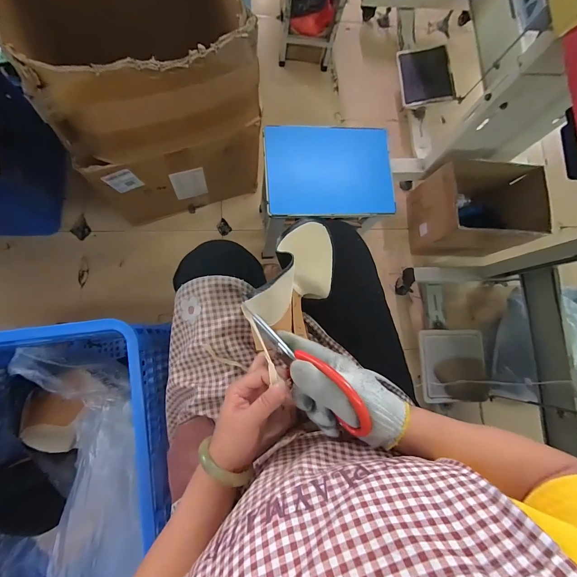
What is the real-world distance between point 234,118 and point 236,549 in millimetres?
825

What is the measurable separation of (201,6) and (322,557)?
47.40 inches

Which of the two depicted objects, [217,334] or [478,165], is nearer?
[217,334]

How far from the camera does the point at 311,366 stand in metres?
0.279

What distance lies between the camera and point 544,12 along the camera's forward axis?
1.722ft

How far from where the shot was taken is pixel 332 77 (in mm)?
1271

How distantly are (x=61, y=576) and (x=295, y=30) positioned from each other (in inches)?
63.07

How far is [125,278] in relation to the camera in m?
1.048

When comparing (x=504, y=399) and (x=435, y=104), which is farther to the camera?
(x=435, y=104)

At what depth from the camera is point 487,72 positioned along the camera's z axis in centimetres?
107.1

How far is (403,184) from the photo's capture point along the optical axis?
4.015 ft

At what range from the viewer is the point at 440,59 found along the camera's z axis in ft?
3.957

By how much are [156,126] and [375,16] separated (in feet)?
4.263

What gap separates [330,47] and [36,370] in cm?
143.6

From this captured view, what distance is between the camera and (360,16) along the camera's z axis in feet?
4.273

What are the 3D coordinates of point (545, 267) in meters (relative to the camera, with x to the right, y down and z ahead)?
(0.803, -0.063, 0.907)

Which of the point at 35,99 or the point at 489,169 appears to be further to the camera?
the point at 489,169

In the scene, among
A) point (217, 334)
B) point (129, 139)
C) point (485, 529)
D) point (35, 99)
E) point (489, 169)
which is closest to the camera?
point (485, 529)

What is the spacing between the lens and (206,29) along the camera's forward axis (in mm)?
871

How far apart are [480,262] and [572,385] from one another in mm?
479

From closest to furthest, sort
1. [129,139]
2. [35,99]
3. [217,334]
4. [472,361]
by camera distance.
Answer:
[217,334]
[35,99]
[129,139]
[472,361]

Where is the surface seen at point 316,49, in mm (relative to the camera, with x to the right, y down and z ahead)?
(114, -978, 1200)

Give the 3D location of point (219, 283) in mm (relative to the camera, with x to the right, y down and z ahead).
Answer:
(-96, -7, 400)
